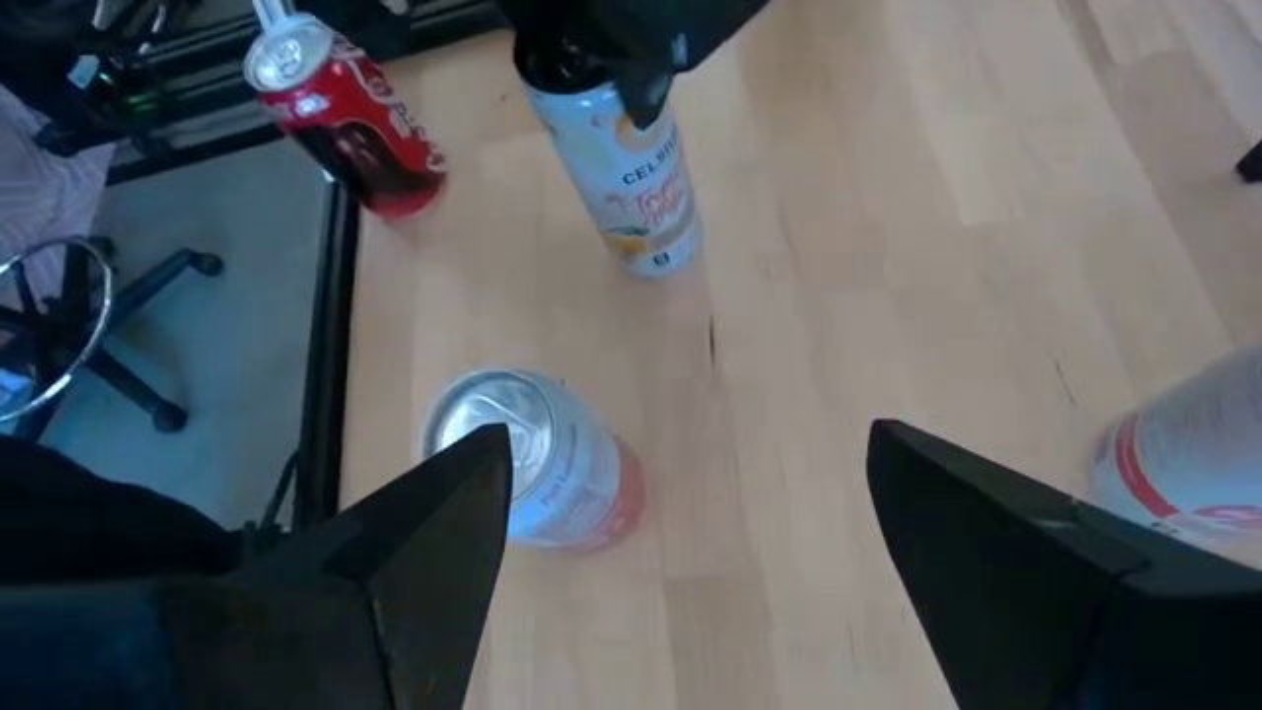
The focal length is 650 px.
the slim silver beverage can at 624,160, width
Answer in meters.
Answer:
0.053
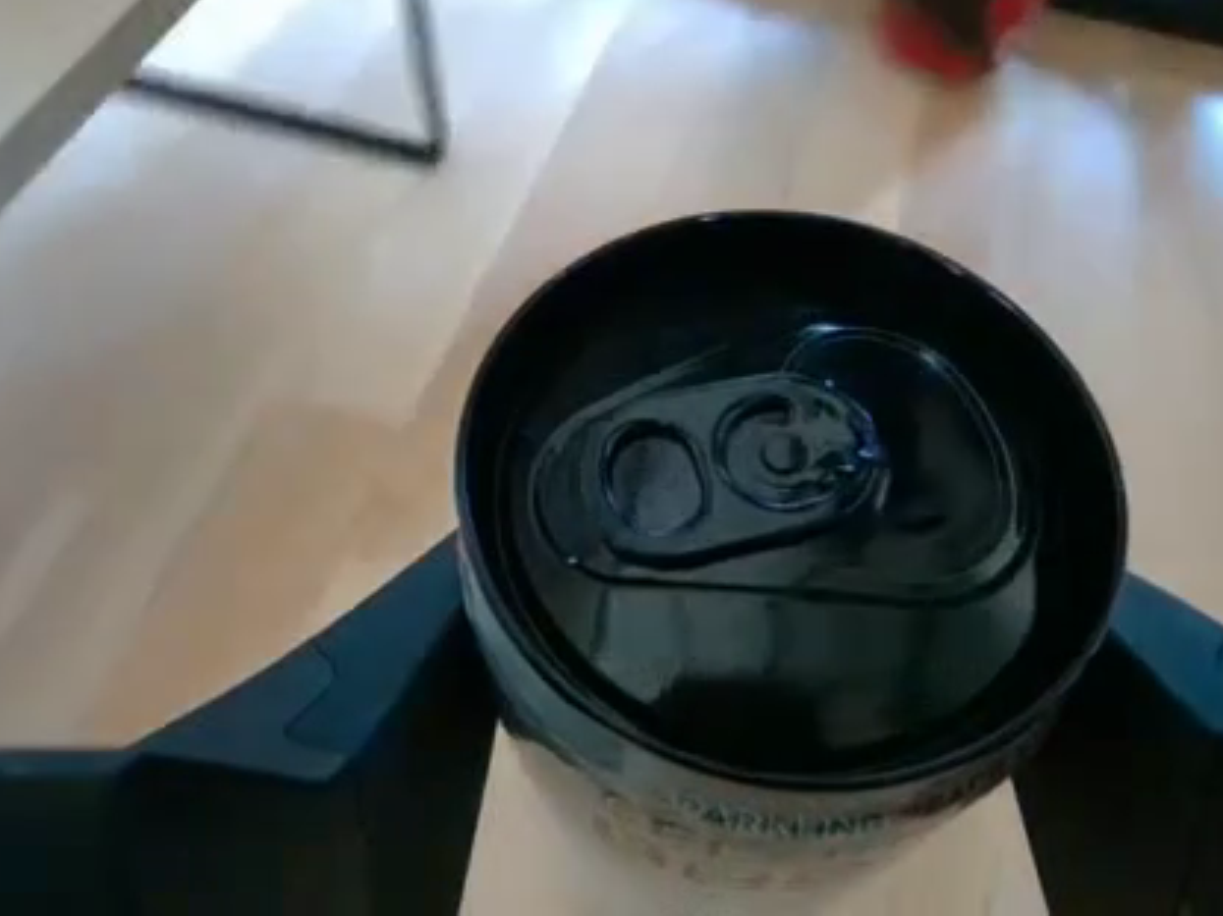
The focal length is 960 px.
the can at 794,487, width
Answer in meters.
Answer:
0.055
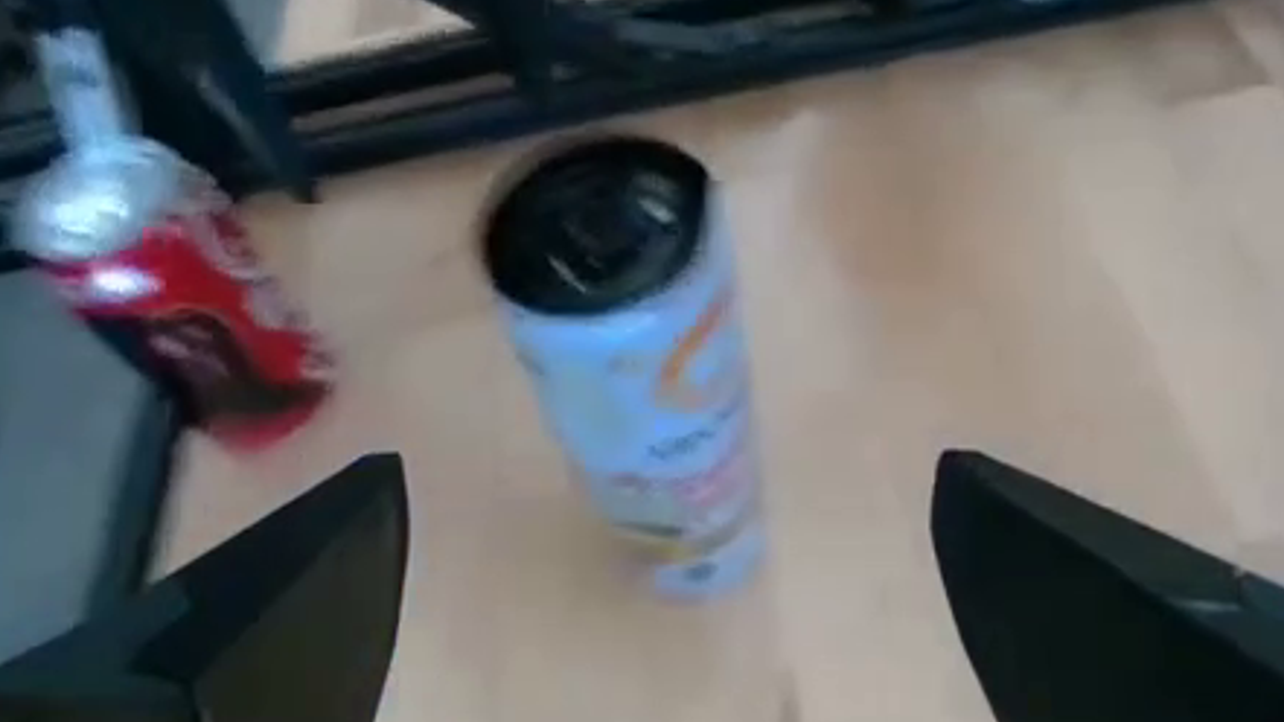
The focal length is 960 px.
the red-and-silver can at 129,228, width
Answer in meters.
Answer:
0.056
